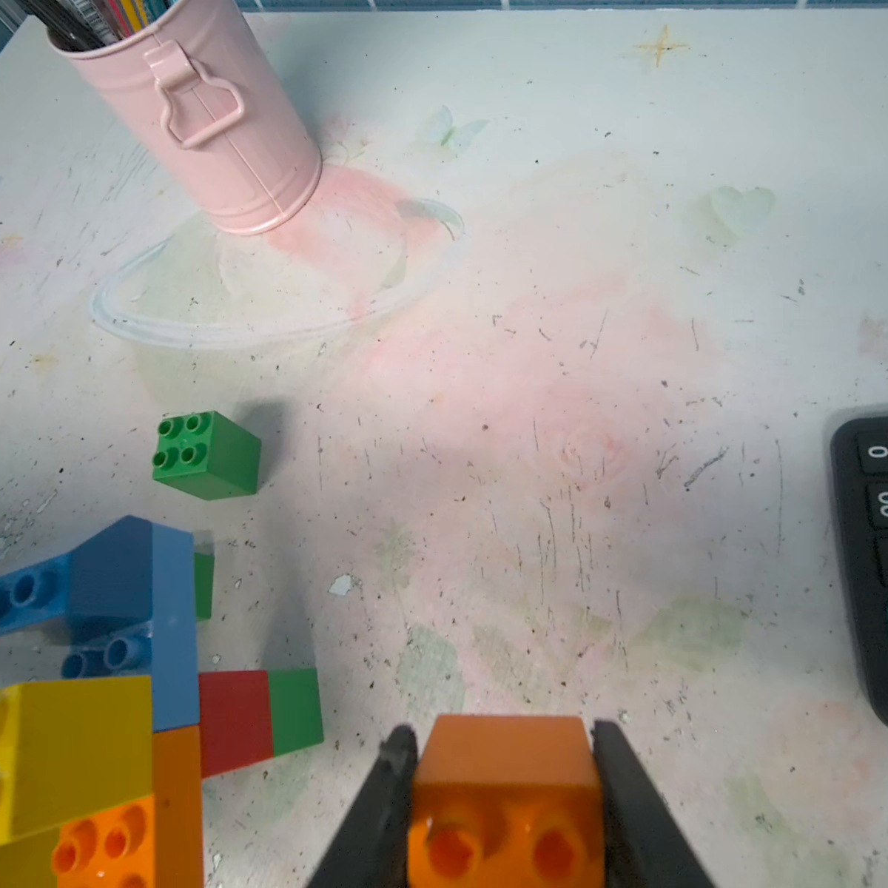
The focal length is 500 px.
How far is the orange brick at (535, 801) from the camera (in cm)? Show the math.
True span ~ 2.8 cm
Opposite edges: (412, 801), (603, 801)
Apparent span = 603 - 412 = 191 px
Distance = focal length * true span / apparent span = 500 * 2.8 / 191 = 7.3 cm
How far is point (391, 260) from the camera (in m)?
0.33
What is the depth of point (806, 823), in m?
0.19
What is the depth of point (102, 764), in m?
0.13
